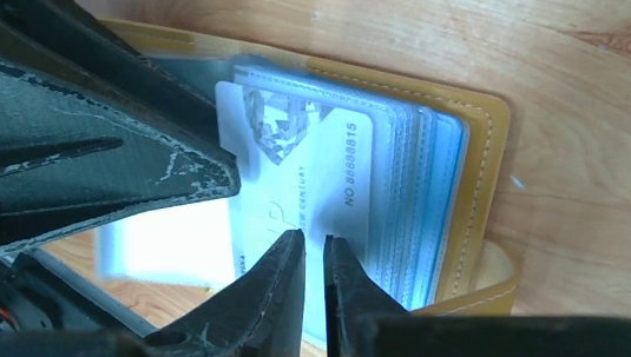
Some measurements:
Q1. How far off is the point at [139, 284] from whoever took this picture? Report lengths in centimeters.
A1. approximately 26.5 cm

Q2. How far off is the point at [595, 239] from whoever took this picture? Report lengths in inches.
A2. approximately 4.8 in

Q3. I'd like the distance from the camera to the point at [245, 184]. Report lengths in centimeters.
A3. approximately 16.2 cm

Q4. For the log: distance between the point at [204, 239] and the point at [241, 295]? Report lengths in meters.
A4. approximately 0.094 m

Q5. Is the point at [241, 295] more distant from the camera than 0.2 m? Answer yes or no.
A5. no

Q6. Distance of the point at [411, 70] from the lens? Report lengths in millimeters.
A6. approximately 133 mm

